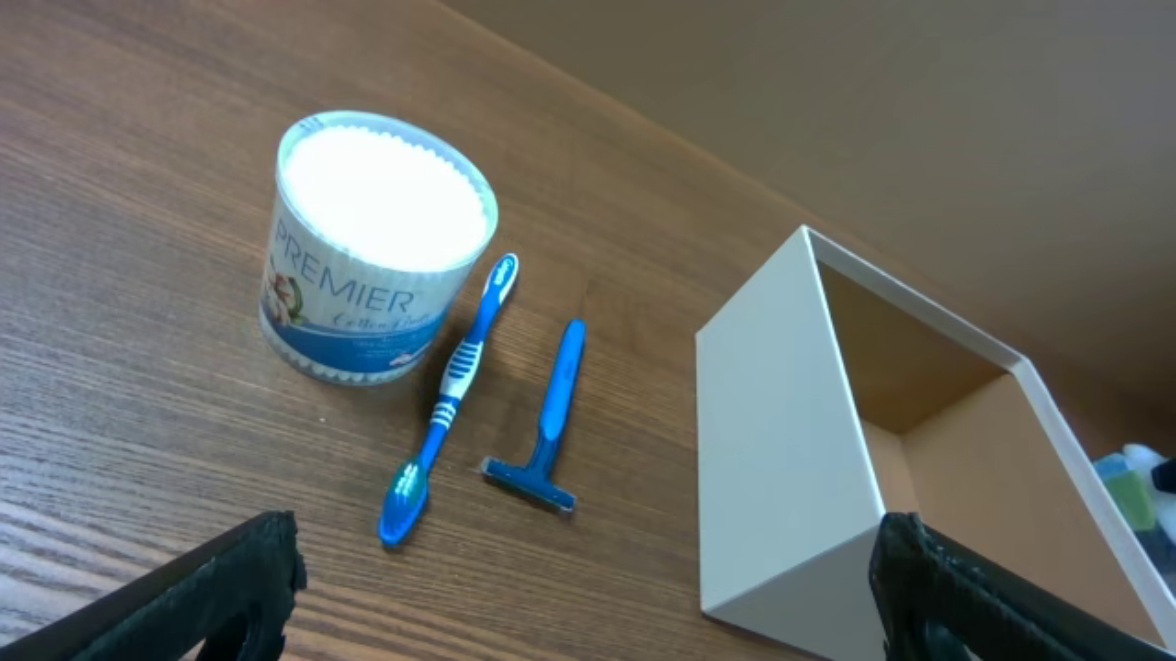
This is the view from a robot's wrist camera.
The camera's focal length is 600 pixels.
To fit around the container seen at (x=353, y=313), the fingers should spread 2.8 inches.
The estimate for the length of the container seen at (x=353, y=313) is 4.3 inches.
The estimated depth of the container seen at (x=353, y=313) from the camera is 8.6 inches.
